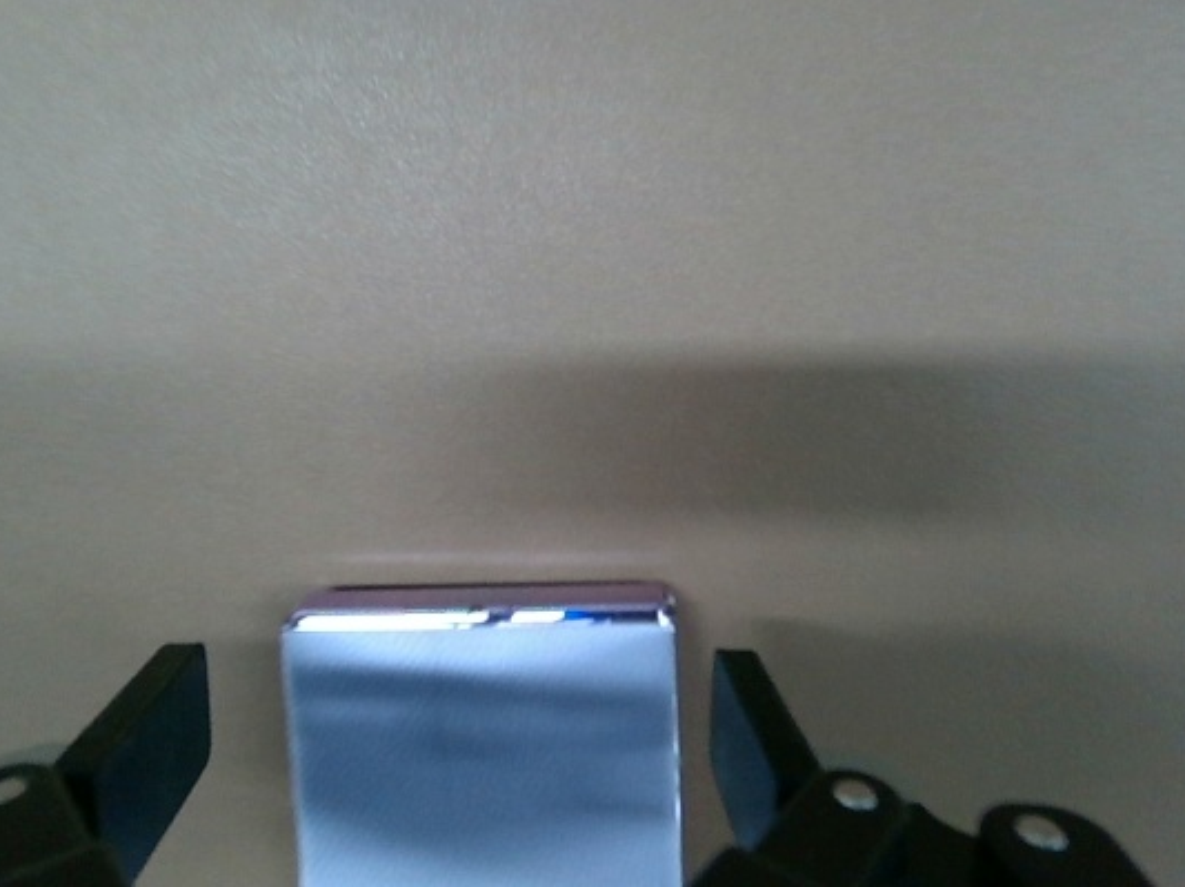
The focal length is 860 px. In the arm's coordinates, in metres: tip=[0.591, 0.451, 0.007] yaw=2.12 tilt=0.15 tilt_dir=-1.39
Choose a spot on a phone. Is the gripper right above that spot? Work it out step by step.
Phone: pixel (481, 741)
Where the gripper would land: (469, 670)
Error right in the image: about 0.003 m
Error up in the image: about -0.012 m
Image right, in the arm's axes = (cos(yaw), sin(yaw)) = (cos(2.12), sin(2.12)) = (-0.522, 0.853)
Image up, in the arm's axes = (-sin(yaw), cos(yaw)) = (-0.853, -0.522)
Move = error right * image right + error up * image up = 0.003 * (-0.522, 0.853) + (-0.012) * (-0.853, -0.522) = (0.009, 0.009) m
Goal = tip + move = (0.591, 0.451) + (0.009, 0.009) = (0.600, 0.460) m
Length of the move = sqrt(0.009^2 + 0.009^2) = 0.013 m
Lined up (within 0.02 m)? 0.013 < 0.02, so yes
